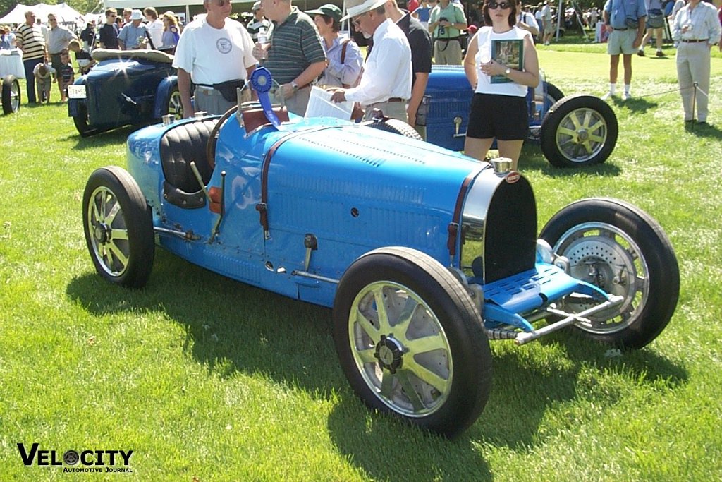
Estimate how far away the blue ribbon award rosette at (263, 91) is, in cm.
444.1
